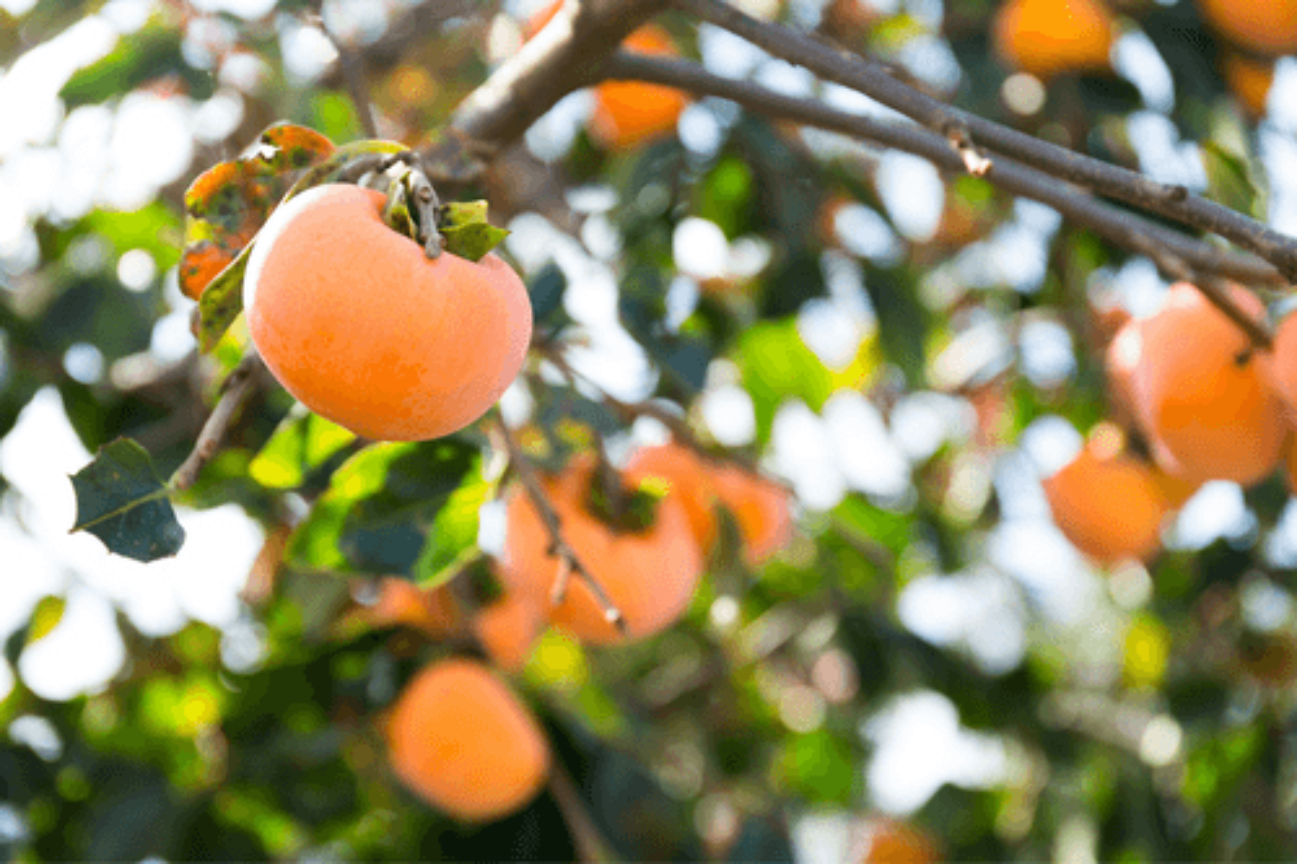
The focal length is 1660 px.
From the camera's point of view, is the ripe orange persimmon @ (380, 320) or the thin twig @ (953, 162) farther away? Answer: The thin twig
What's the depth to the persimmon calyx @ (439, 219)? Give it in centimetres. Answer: 40.8 centimetres
